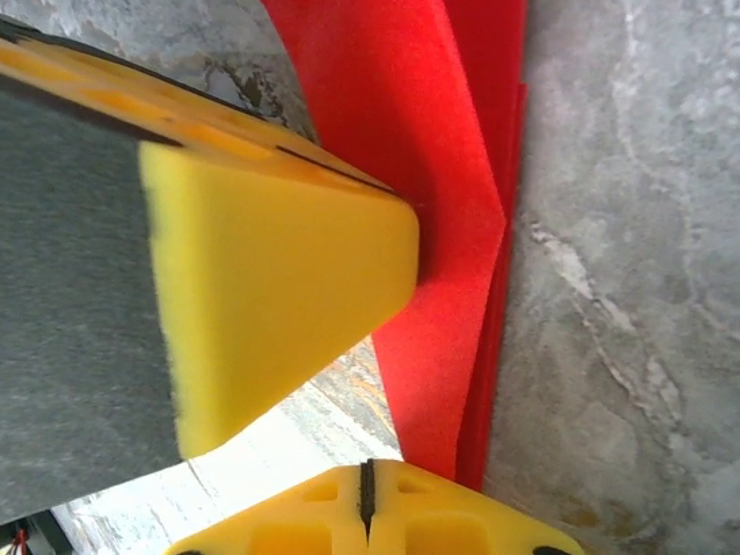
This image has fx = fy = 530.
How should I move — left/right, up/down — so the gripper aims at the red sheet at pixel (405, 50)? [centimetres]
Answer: Right by 0.5 centimeters, then up by 7.1 centimeters.
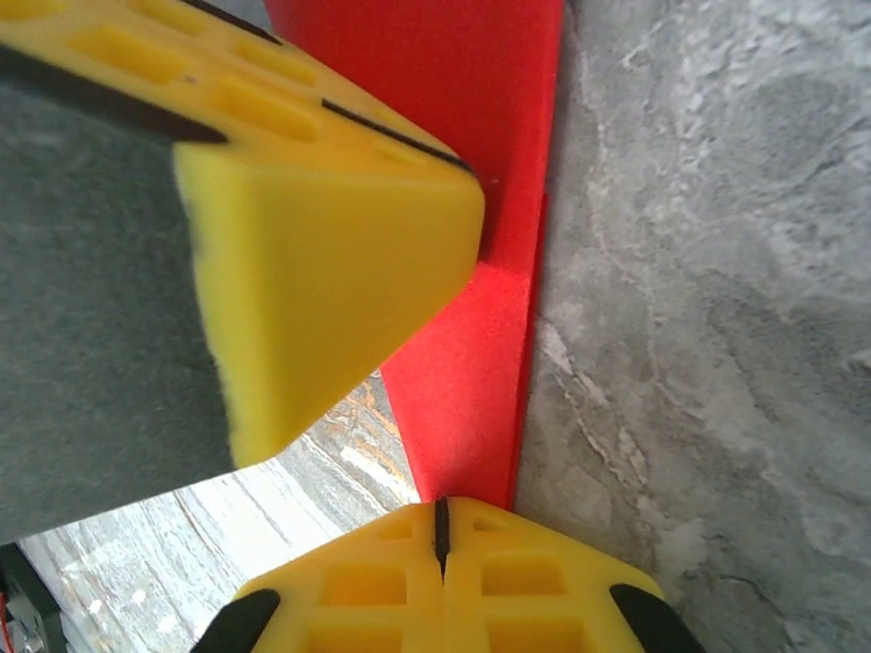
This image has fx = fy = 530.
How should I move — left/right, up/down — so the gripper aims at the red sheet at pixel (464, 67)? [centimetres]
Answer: Right by 0.3 centimeters, then up by 7.3 centimeters.
